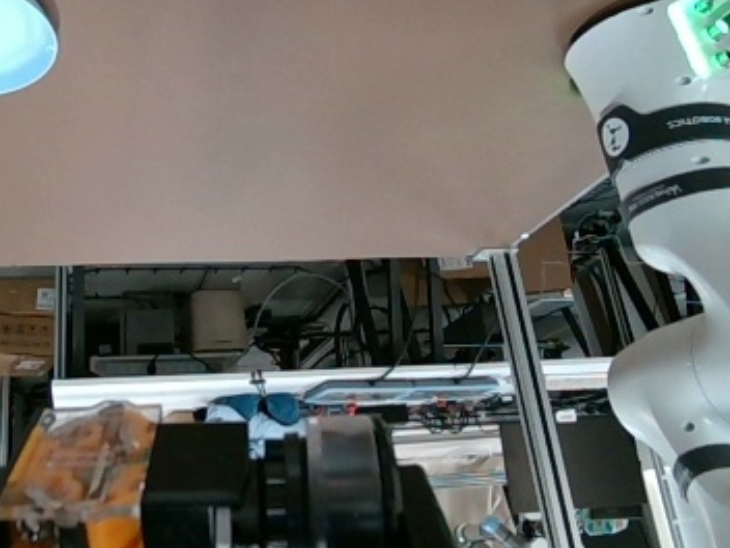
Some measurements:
The estimated depth of pixel (x=198, y=98) from the camera is 84.3 centimetres.
By my estimate, pixel (x=334, y=192) is 114.4 centimetres from the camera.
In this photo, of pixel (x=148, y=7) and pixel (x=378, y=175), the one closer to the camera is pixel (x=148, y=7).
In this image, the depth of pixel (x=42, y=245) is roughly 119.1 centimetres.
Taking depth into account, pixel (x=42, y=245) and pixel (x=616, y=393) are 83.8 centimetres apart.
The camera is separated from pixel (x=616, y=393) by 82.5 centimetres.
